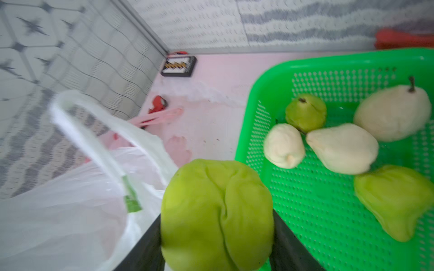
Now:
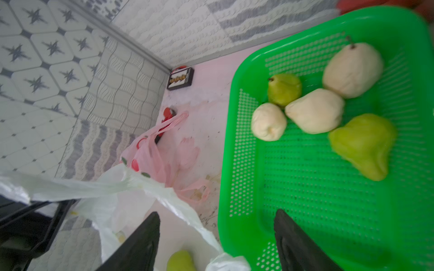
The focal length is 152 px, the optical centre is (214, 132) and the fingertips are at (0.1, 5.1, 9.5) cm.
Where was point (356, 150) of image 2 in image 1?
[392, 207]
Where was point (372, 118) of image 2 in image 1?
[416, 177]
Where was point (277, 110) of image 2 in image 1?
[298, 136]
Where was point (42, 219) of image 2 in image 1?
out of view
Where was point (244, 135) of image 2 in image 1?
[254, 155]
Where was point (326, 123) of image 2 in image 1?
[358, 167]
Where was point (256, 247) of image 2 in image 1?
out of view
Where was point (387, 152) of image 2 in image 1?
[420, 215]
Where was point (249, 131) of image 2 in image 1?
[259, 150]
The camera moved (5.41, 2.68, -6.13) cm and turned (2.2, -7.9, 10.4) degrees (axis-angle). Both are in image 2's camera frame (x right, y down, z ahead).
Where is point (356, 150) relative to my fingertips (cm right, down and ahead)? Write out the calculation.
Same point in image 1: (392, 207)
Lens distortion: small
With the camera's turn undone = (392, 207) rotated by (-2.2, 7.9, -10.4) degrees = (471, 188)
Disparity in x = 471 − 356 = 115 px
Pixels from centre = 471 − 214 = 257 px
Depth = (focal length × move right − pixels from centre × move ahead) ÷ disparity = (152 × 5.41 − 257 × (-6.13)) ÷ 115 = (822.32 − (-1575.41)) ÷ 115 = 2397.73 ÷ 115 = 20.8 cm
Right of the camera ≈ 19.4 cm
Down from the camera ≈ 2.3 cm
Offset = (right, down, depth) − fingertips = (19.4, 2.3, 20.8) − (0.1, 5.1, 9.5) = (19.3, -2.8, 11.3) cm
Between the fingers? no
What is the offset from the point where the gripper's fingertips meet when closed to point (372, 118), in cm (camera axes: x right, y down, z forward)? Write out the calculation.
Same point in image 1: (416, 177)
Lens distortion: small
With the camera's turn undone = (416, 177) rotated by (-2.2, 7.9, -10.4) degrees = (497, 146)
Disparity in x = 497 − 372 = 125 px
Pixels from centre = 497 − 214 = 283 px
Depth = (focal length × move right − pixels from centre × move ahead) ÷ disparity = (152 × 5.41 − 283 × (-6.13)) ÷ 125 = (822.32 − (-1734.79)) ÷ 125 = 2557.11 ÷ 125 = 20.5 cm
Right of the camera ≈ 21.3 cm
Down from the camera ≈ -1.7 cm
Offset = (right, down, depth) − fingertips = (21.3, -1.7, 20.5) − (0.1, 5.1, 9.5) = (21.2, -6.8, 11.0) cm
Between the fingers? no
